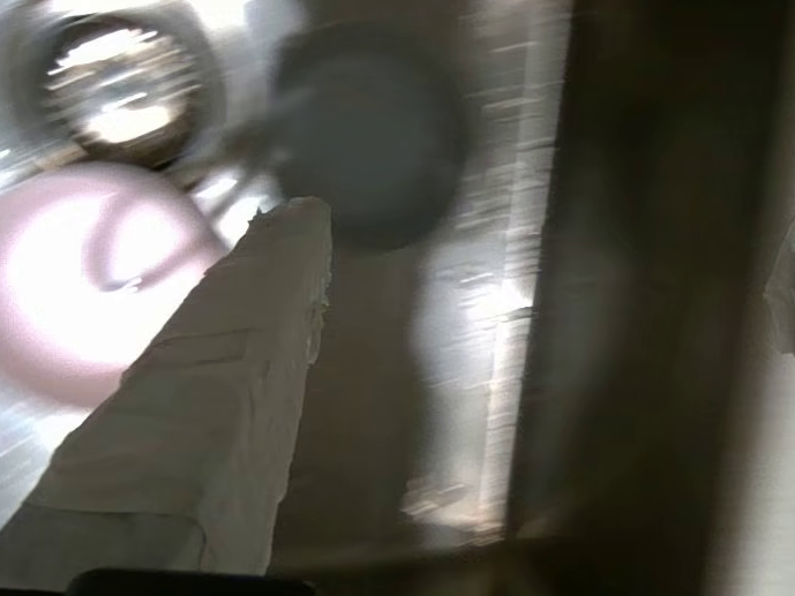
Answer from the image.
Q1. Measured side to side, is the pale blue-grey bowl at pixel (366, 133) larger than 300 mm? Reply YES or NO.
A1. NO

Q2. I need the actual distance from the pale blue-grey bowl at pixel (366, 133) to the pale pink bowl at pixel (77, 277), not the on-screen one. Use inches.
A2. It's about 6.4 in.

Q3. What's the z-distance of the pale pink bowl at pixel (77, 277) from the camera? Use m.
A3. Depth: 0.372 m.

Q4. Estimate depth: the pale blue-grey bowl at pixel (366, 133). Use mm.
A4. 408 mm.

